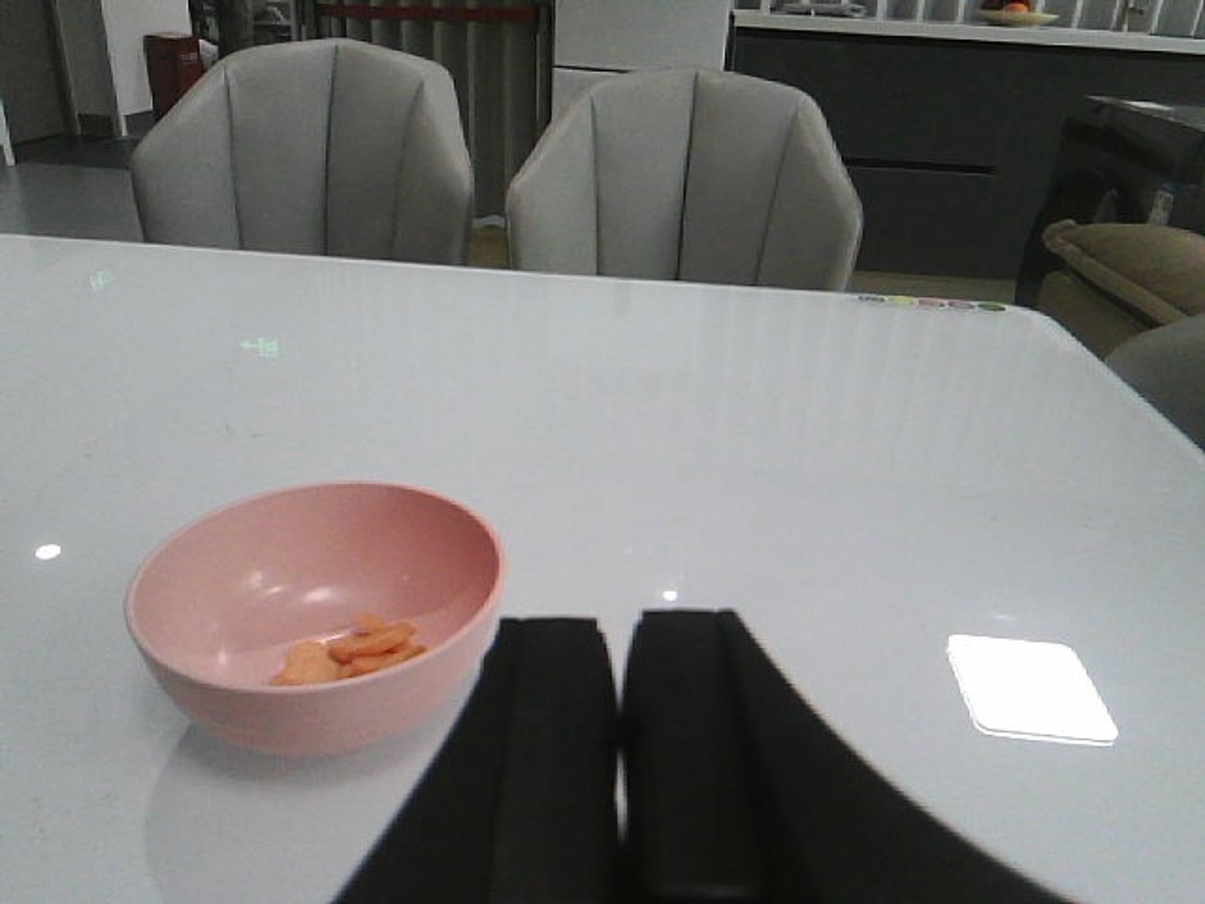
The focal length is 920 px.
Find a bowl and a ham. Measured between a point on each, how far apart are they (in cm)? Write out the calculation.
Bowl: at (311, 614), depth ≈ 37.8 cm
Ham: at (353, 652), depth ≈ 35.8 cm
Offset in the image plane ≈ 2.4 cm
Depth offset = 37.8 − 35.8 = 2.0 cm
Total distance = √(offset in the image plane² + depth offset²) = √(2.4² + 2.0²) = 3.1 cm
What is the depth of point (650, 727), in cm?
9.5
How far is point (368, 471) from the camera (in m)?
0.53
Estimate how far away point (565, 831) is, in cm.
7.9
